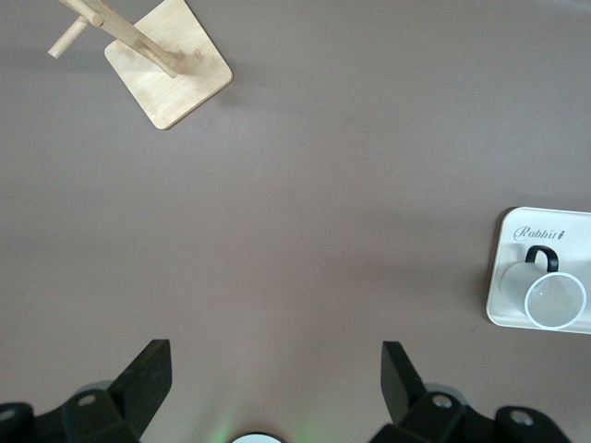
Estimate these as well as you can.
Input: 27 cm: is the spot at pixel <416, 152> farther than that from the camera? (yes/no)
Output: yes
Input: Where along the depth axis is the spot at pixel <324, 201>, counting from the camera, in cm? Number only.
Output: 63.3
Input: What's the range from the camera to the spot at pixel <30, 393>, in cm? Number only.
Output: 71.5
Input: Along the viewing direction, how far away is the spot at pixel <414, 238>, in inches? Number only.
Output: 25.2
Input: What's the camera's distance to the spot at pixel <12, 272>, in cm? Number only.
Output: 67.2
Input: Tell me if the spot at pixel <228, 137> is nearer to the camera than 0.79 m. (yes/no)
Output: yes
